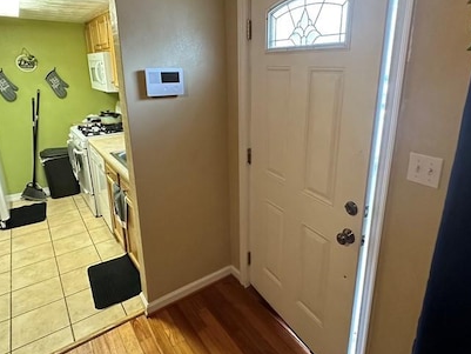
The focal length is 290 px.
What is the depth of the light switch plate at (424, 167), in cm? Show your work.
Edges: (407, 166), (441, 173)
Real size ≈ 12.3 cm
Size in the image = sqrt((441 - 407)^2 + (173 - 166)^2) = 35 px
Distance from the camera = focal length * real size / size in the image = 290 * 12.3 / 35 = 101.9 cm
